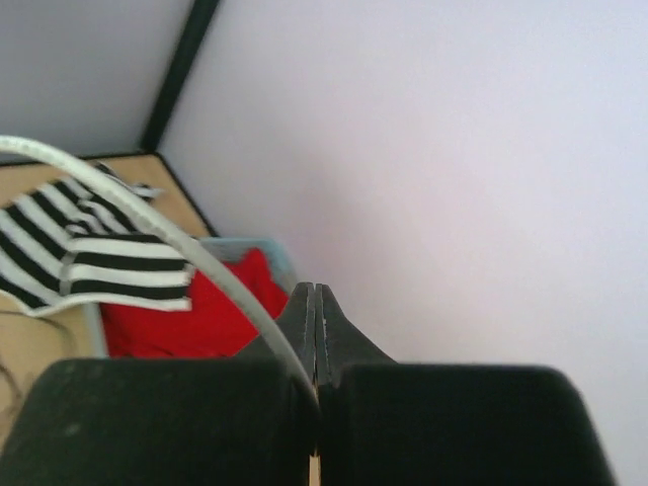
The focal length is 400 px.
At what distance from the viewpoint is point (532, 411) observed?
0.098 ft

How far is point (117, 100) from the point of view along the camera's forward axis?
0.65 meters

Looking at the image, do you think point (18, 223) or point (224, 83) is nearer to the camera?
point (18, 223)

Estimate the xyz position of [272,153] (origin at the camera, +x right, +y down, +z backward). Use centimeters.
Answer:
(-9.4, -13.8, -60.7)

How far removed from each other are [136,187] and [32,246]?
17.2cm

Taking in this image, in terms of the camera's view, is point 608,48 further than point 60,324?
No

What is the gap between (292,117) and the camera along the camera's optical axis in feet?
1.87

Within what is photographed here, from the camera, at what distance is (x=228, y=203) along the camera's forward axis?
690 mm

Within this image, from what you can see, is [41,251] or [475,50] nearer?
[475,50]

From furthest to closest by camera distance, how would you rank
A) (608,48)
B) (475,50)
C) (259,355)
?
(475,50)
(608,48)
(259,355)

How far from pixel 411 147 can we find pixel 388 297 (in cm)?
20.8

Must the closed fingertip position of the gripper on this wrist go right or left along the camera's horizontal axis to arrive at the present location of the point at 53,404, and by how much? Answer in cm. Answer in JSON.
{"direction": "left", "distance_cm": 1.6}

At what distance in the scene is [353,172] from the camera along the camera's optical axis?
536mm

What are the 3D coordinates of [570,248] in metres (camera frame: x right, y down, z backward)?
(0.250, 0.006, -0.417)

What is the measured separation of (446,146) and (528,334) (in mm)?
242

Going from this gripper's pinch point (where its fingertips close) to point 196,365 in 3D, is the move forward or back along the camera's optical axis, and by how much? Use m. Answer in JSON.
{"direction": "back", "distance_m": 0.117}

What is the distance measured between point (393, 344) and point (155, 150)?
0.58 m

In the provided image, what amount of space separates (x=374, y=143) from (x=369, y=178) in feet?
0.15

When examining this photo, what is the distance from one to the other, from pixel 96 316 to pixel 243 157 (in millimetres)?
332

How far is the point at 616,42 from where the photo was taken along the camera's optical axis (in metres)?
0.35

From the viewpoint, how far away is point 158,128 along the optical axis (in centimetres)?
73.1

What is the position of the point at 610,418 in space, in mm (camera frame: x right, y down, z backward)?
(312, 199, -444)

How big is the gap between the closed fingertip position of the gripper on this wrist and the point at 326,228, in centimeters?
44.0

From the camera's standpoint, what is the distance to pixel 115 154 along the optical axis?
692 millimetres

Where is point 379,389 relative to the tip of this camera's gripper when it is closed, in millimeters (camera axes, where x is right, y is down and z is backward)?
(9, -7, 118)

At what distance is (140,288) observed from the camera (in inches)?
18.72

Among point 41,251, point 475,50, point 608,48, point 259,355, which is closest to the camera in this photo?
point 259,355
